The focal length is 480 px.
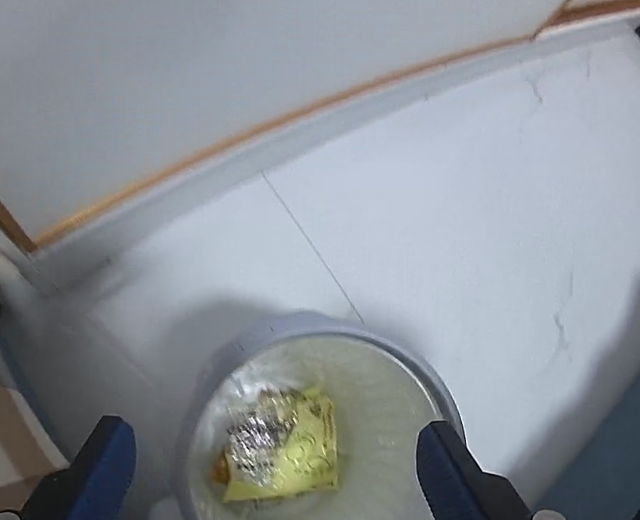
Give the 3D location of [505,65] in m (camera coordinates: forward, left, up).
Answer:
(0.779, -0.339, 0.357)

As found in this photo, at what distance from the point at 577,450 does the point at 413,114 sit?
1.849 feet

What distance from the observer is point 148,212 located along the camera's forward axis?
1.582 feet

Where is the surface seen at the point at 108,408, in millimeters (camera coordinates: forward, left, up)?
(475, 232, -162)

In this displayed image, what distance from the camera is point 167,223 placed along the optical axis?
547 mm

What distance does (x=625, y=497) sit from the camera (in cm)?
41.4

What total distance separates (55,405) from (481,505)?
0.512 metres

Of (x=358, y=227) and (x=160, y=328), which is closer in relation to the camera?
(x=160, y=328)

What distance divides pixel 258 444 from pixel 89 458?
40.9 centimetres

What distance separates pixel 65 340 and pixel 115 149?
25.6cm

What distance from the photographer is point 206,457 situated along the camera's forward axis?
1.464 feet

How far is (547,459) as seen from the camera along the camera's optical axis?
0.593 meters

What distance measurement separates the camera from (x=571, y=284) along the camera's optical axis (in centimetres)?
69.5

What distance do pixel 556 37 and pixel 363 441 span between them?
81.3 centimetres

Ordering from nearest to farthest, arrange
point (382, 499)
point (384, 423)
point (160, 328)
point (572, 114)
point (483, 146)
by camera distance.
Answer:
point (382, 499) < point (384, 423) < point (160, 328) < point (483, 146) < point (572, 114)

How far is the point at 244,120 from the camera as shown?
1.469ft

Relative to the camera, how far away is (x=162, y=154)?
406 mm

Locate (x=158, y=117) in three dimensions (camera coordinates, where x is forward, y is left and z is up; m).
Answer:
(0.349, 0.123, 0.113)

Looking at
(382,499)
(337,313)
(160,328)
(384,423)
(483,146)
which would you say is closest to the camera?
(382,499)

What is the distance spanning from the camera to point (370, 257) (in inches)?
24.05

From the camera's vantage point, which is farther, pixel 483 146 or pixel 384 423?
pixel 483 146

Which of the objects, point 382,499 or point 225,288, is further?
point 225,288

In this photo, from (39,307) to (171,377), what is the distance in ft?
0.581
